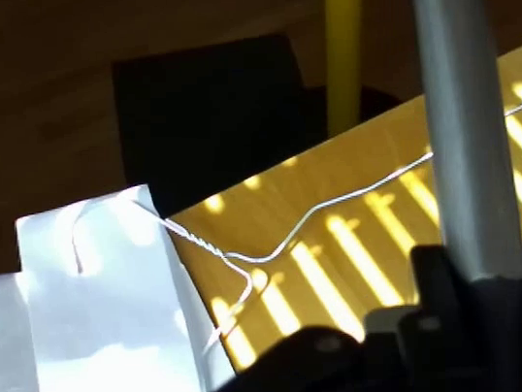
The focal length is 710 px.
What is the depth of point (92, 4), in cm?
175.1
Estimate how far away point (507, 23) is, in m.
1.705
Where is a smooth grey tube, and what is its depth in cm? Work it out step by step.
Position in the image: (479, 216)
Edge pixels: (423, 82), (497, 73)
Size in pixels = √((497 − 423)² + (82 − 73)²) = 75 px
True size ≈ 1.7 cm
Depth = focal length × true size ÷ size in pixels = 710 × 1.7 ÷ 75 = 16.1 cm
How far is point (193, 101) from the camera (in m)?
1.550
